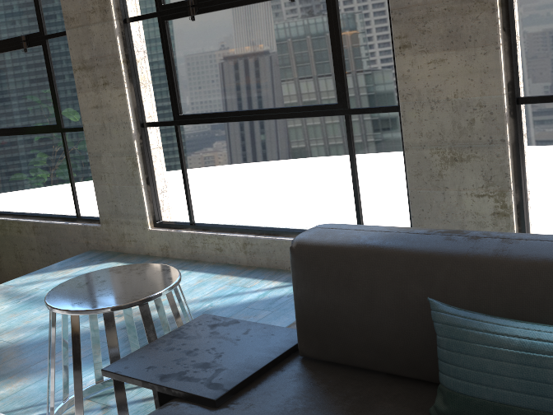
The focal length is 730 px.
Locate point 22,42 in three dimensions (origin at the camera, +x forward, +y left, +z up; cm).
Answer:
(483, 172, 112)

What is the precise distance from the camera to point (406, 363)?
67.4 inches

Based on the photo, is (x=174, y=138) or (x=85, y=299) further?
(x=174, y=138)

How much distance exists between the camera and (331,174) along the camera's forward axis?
3660 mm

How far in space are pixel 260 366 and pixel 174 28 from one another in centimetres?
265

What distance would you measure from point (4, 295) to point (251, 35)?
2017mm

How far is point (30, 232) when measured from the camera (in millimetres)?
5275

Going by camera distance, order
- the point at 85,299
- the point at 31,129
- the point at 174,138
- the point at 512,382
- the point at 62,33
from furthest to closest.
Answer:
the point at 31,129 → the point at 62,33 → the point at 174,138 → the point at 85,299 → the point at 512,382

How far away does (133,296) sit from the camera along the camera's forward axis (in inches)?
88.5

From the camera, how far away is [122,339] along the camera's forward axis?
3211mm

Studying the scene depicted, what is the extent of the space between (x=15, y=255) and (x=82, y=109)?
1.54 metres

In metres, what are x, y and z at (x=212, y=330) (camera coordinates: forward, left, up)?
(2.13, 0.19, -0.36)

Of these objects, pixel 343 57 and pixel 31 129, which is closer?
pixel 343 57

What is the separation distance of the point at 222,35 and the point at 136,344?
1828 mm

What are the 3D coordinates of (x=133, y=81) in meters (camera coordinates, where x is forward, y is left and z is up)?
(4.31, 0.85, 0.75)

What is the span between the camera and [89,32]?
435cm

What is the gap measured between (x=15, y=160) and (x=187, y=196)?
175 cm

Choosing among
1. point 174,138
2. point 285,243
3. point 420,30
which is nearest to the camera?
point 420,30

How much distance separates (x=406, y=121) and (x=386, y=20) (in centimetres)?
46

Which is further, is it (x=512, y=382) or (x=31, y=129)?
(x=31, y=129)

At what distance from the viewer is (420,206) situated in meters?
3.33

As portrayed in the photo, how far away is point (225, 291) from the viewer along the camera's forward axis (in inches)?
145

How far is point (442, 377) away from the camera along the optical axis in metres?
1.50
